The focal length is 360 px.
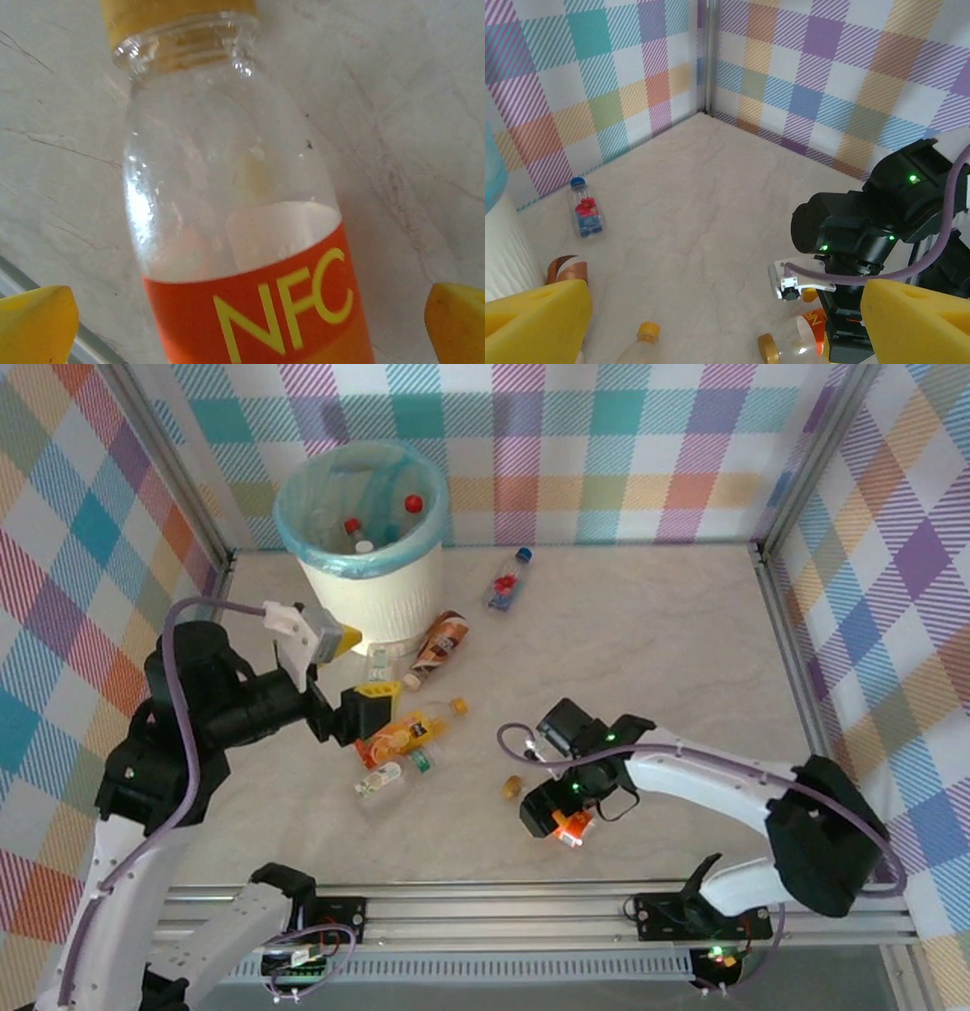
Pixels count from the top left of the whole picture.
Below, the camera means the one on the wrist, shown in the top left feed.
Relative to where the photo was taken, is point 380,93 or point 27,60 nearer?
point 380,93

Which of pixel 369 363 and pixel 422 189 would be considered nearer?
pixel 369 363

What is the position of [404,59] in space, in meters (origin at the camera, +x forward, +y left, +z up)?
(0.105, -0.049, 0.037)

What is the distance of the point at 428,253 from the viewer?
0.120 m

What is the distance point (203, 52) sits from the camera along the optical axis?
89 millimetres

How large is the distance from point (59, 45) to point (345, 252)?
0.411ft

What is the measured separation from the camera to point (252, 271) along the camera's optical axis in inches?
3.04

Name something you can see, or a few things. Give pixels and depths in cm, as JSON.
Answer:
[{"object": "orange-labelled bottle", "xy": [249, 250], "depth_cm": 7.8}]

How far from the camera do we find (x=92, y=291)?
163 millimetres

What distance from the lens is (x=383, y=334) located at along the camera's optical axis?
0.132m

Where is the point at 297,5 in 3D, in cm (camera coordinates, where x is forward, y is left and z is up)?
(10.8, -1.7, 5.5)

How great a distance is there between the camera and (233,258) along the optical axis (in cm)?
7.8

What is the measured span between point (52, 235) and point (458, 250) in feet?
0.531

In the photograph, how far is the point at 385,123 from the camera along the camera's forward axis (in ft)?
0.365

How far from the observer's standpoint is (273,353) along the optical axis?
0.253 feet

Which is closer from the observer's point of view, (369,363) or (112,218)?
(369,363)

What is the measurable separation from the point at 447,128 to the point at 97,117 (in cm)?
12.3

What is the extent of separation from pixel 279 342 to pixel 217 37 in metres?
0.073
